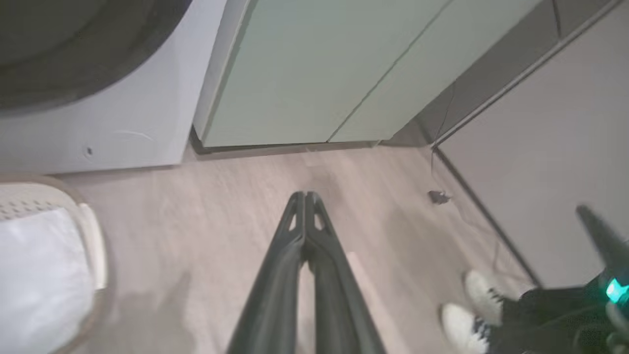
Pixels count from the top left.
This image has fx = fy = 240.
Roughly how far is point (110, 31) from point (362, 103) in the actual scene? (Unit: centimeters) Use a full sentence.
Between point (110, 31) and point (362, 103), the distance is 55.0 cm.

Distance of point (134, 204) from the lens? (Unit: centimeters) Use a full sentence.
Point (134, 204) is at a depth of 48.6 cm.

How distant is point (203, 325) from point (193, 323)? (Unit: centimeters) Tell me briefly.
Straight-line distance, point (193, 323) to point (203, 325): 1.8 cm.

